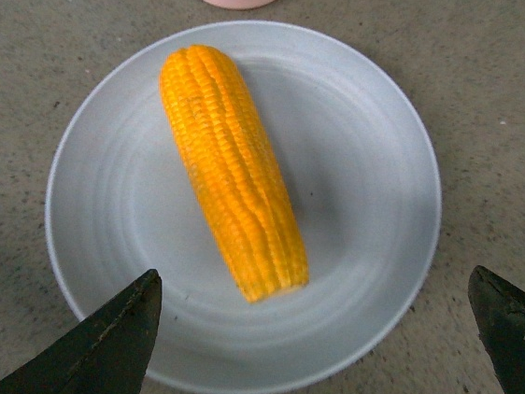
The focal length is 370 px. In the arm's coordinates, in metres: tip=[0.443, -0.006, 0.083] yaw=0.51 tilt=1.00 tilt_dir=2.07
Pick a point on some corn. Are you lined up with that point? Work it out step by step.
Corn: at (221, 141)
Going straight down, the gripper lands at: (290, 331)
Error right in the picture: about -0.039 m
Error up in the picture: about 0.087 m
Picture right, in the arm's axes = (cos(yaw), sin(yaw)) = (cos(0.51), sin(0.51)) = (0.873, 0.488)
Picture up, in the arm's axes = (-sin(yaw), cos(yaw)) = (-0.488, 0.873)
Move = error right * picture right + error up * picture up = -0.039 * (0.873, 0.488) + 0.087 * (-0.488, 0.873) = (-0.077, 0.057) m
New position = tip + move = (0.443, -0.006) + (-0.077, 0.057) = (0.366, 0.051) m
Length of the move = sqrt((-0.077)^2 + 0.057^2) = 0.096 m
Lined up (within 0.02 m)? 0.096 >= 0.02, so no
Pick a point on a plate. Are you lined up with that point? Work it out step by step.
Plate: at (352, 146)
Going straight down, the gripper lands at: (290, 331)
Error right in the picture: about 0.039 m
Error up in the picture: about 0.113 m
Picture right, in the arm's axes = (cos(yaw), sin(yaw)) = (cos(0.51), sin(0.51)) = (0.873, 0.488)
Picture up, in the arm's axes = (-sin(yaw), cos(yaw)) = (-0.488, 0.873)
Move = error right * picture right + error up * picture up = 0.039 * (0.873, 0.488) + 0.113 * (-0.488, 0.873) = (-0.021, 0.118) m
New position = tip + move = (0.443, -0.006) + (-0.021, 0.118) = (0.422, 0.112) m
Length of the move = sqrt((-0.021)^2 + 0.118^2) = 0.120 m
Lined up (within 0.02 m)? 0.120 >= 0.02, so no
